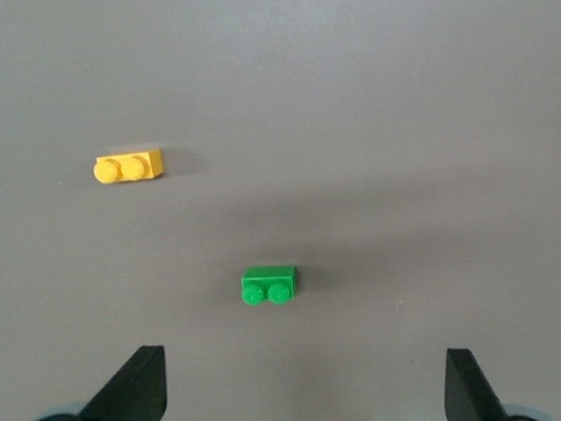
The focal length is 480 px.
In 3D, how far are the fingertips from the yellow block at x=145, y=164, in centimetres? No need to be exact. Around 44 centimetres to the yellow block at x=145, y=164.
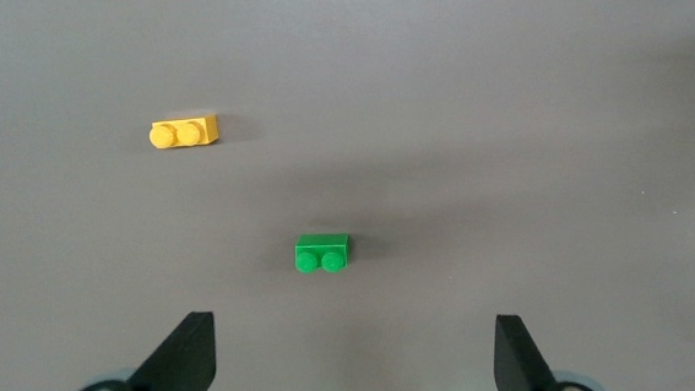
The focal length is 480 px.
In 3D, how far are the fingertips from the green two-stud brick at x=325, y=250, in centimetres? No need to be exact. Around 42 centimetres to the green two-stud brick at x=325, y=250.
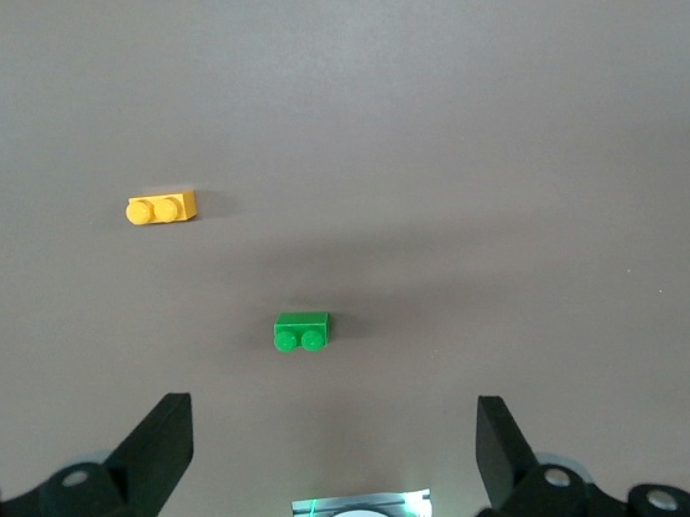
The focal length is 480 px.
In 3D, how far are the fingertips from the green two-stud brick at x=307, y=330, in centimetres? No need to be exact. Around 42 centimetres to the green two-stud brick at x=307, y=330.
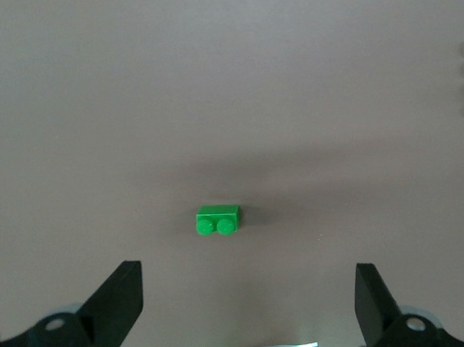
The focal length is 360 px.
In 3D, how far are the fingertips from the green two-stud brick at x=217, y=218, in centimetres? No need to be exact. Around 41 centimetres to the green two-stud brick at x=217, y=218.
